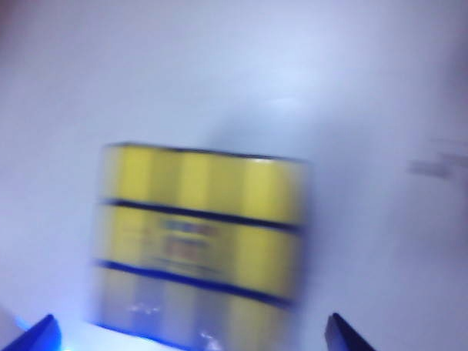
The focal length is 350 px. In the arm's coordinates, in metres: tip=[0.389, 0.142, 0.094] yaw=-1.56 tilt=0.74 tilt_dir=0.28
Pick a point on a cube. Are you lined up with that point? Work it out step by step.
Cube: at (198, 255)
Going straight down, the gripper lands at: (200, 315)
Offset right in the picture ≈ 0.000 m
Offset up in the picture ≈ 0.017 m
Picture right, in the arm's axes = (cos(yaw), sin(yaw)) = (cos(-1.56), sin(-1.56)) = (0.011, -1.000)
Picture up, in the arm's axes = (-sin(yaw), cos(yaw)) = (1.000, 0.011)
Move = offset right × picture right + offset up × picture up = 0.000 × (0.011, -1.000) + 0.017 × (1.000, 0.011) = (0.017, 0.000) m
New position = tip + move = (0.389, 0.142) + (0.017, 0.000) = (0.406, 0.142) m
Distance to move = √(0.017² + 0.000²) = 0.017 m
Lined up (within 0.02 m)? 0.017 < 0.02, so yes
